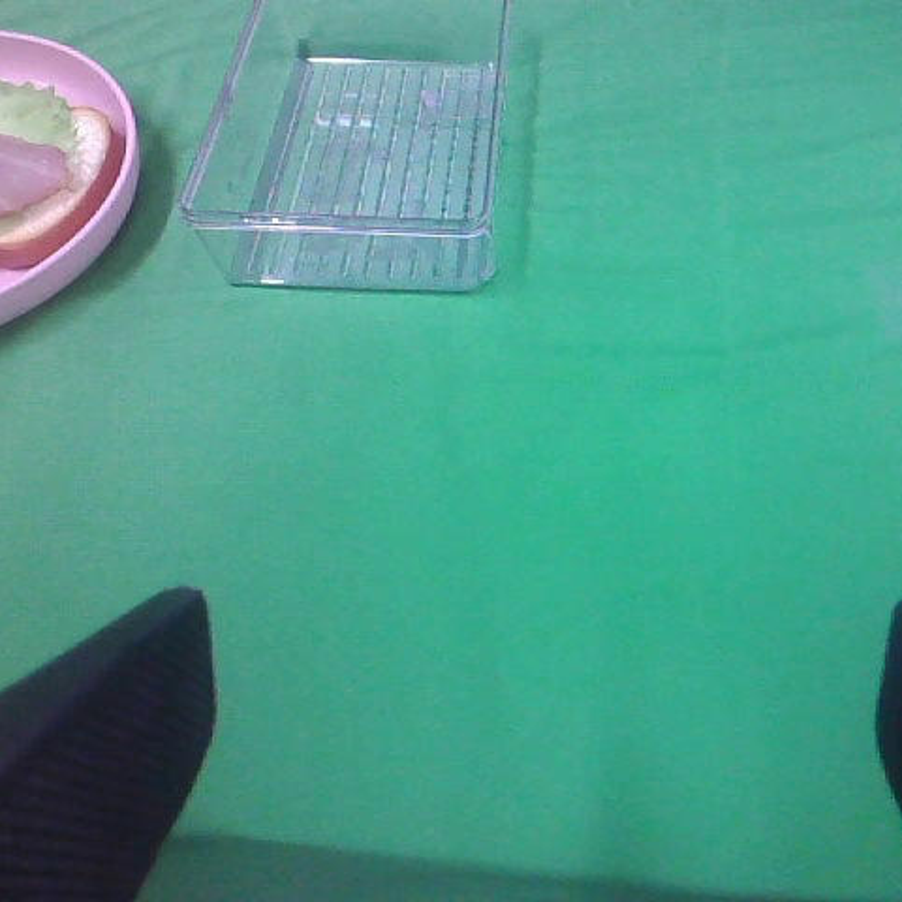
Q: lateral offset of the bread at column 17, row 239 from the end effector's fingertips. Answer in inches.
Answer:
Left: 9 inches
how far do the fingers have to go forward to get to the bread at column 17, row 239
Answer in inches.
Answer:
13 inches
